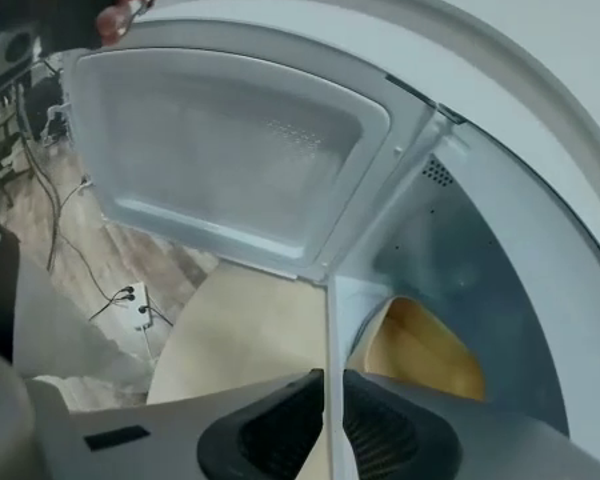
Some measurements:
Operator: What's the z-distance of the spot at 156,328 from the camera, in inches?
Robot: About 31.2 inches
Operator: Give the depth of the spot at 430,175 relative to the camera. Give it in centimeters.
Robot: About 14.3 centimeters
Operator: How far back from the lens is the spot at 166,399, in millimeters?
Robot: About 153 millimeters
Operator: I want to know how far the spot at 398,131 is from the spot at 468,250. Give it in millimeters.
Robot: About 193 millimeters
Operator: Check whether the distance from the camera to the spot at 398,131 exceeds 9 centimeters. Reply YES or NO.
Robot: YES
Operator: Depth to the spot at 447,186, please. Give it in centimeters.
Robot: About 14.3 centimeters
